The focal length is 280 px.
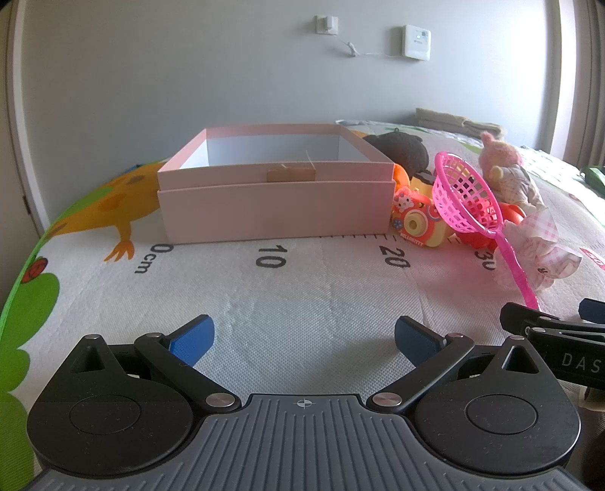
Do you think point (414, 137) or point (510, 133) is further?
point (510, 133)

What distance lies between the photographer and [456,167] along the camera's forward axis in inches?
8.31

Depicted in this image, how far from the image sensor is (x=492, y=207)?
209 millimetres

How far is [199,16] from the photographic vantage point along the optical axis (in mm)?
778

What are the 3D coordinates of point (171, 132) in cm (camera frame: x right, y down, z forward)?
(-54.6, -47.8, 101.1)

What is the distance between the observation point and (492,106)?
43.61 inches

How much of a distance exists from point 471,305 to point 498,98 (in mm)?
1550

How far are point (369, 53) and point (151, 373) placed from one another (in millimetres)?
1262

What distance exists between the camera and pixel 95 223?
0.266m

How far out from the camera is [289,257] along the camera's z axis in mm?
221

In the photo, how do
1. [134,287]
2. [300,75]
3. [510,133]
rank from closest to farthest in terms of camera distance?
[134,287]
[300,75]
[510,133]

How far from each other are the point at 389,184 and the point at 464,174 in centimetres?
7.1

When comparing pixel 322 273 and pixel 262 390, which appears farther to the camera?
pixel 322 273

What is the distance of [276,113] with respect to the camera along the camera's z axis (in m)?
1.045

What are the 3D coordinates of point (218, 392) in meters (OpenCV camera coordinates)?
(-0.022, 0.037, 0.063)

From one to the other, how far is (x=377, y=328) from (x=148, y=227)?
0.233m

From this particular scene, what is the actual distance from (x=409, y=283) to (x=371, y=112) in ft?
3.586

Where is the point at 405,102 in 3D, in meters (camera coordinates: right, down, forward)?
(0.453, -0.644, 1.074)

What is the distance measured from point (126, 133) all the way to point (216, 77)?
0.451 metres

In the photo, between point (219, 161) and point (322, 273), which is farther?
point (219, 161)

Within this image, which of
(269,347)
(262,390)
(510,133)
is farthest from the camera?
(510,133)

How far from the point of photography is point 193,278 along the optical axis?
0.196 m

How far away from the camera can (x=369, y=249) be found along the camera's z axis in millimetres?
231
